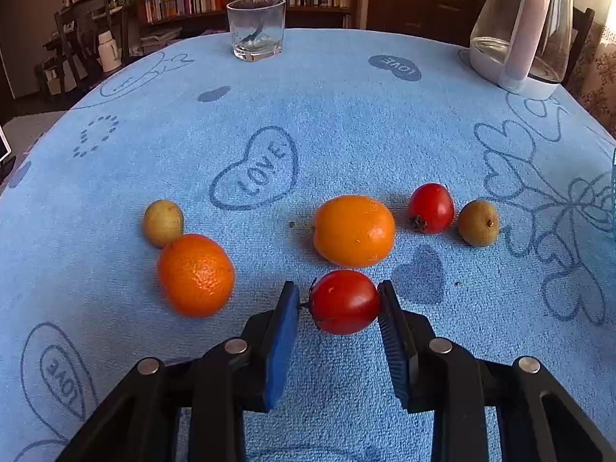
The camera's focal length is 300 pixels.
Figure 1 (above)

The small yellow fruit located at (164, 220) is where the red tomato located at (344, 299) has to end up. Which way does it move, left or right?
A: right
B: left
B
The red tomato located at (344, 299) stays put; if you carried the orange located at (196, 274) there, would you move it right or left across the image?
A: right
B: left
A
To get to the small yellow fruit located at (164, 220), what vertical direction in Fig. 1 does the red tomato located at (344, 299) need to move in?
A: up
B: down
A
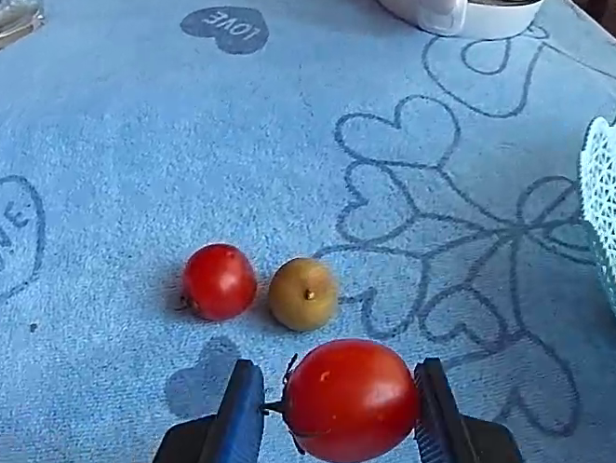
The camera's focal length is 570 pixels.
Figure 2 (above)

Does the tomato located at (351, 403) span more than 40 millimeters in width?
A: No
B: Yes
A
